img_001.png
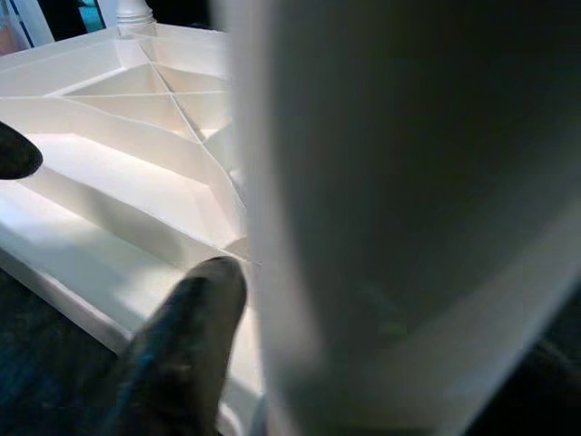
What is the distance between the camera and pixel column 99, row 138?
About 0.264 m
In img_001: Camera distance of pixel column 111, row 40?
About 0.411 m
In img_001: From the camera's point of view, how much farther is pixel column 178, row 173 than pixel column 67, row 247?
About 0.048 m
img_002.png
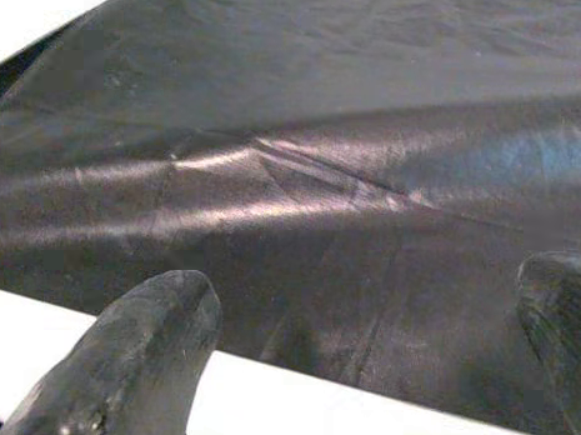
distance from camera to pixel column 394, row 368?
About 0.173 m
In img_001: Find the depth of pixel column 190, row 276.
About 0.079 m
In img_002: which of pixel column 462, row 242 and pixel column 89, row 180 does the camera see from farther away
Pixel column 89, row 180
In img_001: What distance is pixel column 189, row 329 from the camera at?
About 0.063 m
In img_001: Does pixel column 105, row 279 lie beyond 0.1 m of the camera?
Yes
